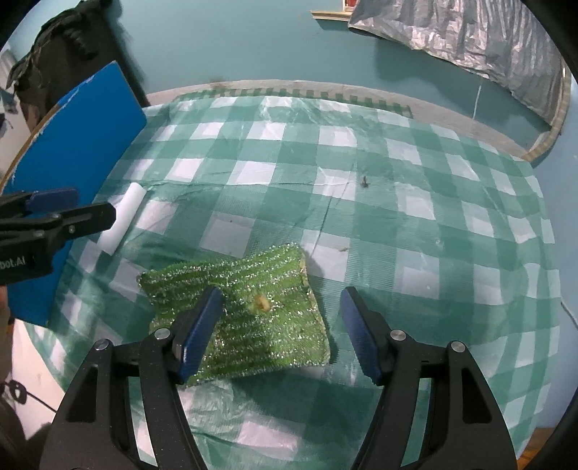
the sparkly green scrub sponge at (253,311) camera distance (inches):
4.8
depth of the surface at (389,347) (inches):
2.6
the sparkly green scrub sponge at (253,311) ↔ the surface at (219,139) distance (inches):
6.6
